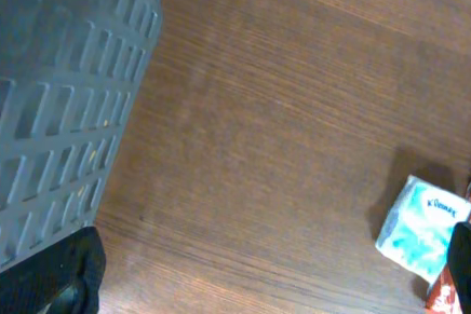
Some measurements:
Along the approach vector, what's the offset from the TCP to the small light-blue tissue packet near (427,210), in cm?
16.0
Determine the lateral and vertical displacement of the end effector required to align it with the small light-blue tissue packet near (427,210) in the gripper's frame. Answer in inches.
4.9 to the right, 4.9 down
